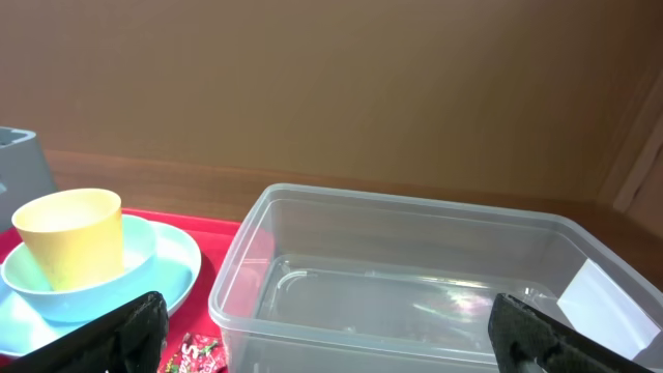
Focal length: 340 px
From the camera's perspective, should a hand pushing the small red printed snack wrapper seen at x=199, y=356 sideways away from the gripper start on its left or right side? Right.
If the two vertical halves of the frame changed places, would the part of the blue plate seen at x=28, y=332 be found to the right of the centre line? Yes.
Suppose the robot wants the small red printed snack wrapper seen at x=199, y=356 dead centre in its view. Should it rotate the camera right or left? Left.
